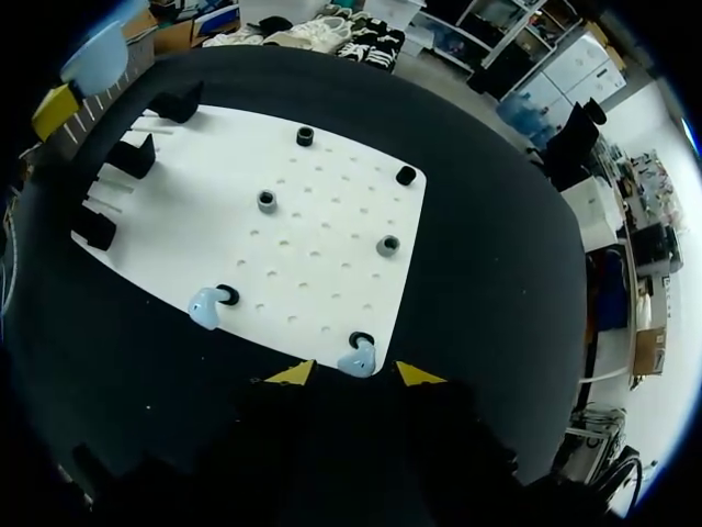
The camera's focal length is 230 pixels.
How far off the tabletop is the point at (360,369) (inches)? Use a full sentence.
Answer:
The point at (360,369) is 1.7 inches above the tabletop.
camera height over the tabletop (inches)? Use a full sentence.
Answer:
The lens's height over the tabletop is 5.6 inches.
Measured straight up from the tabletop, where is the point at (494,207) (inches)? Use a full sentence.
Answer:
Measured up from the tabletop, the point at (494,207) is at 0.0 inches.
